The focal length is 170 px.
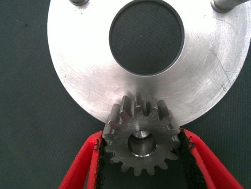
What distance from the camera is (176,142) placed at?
8.6cm

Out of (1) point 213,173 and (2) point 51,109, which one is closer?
(1) point 213,173

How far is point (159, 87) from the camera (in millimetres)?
121

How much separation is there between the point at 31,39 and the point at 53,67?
2.5 cm

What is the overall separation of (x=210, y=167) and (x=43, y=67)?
0.400ft

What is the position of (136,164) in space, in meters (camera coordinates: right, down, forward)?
(0.006, 0.038, 0.092)

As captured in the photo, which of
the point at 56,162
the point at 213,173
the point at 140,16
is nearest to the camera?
the point at 213,173

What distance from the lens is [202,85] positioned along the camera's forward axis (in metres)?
0.12

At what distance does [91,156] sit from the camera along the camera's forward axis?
83mm

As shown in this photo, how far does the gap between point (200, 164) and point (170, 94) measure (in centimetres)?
5.9

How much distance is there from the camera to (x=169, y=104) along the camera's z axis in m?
0.12

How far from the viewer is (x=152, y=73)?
0.12 m

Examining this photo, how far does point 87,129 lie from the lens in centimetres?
13.7

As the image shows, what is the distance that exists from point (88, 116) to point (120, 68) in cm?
4.6

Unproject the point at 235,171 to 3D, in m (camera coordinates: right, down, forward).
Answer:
(0.093, 0.064, 0.142)

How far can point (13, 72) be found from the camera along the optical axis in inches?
5.05

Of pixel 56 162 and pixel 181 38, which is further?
pixel 56 162
